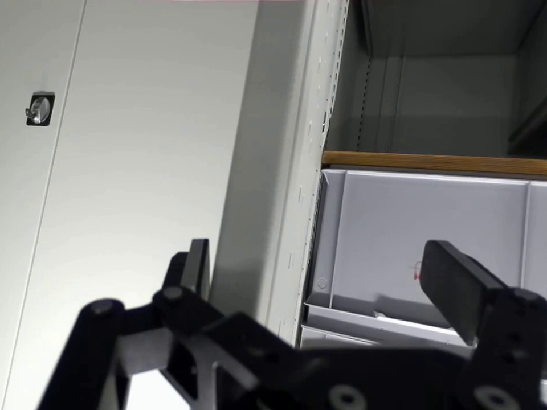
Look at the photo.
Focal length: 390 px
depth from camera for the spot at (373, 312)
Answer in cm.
The spot at (373, 312) sits about 69.8 cm away.
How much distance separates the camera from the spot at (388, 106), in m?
It's about 1.361 m away.
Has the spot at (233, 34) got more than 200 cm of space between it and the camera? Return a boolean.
False
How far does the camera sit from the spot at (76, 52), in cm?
Estimated at 98.9 cm.
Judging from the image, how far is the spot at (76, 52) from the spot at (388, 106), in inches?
38.7 in or so.
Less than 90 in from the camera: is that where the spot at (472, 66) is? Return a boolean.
True
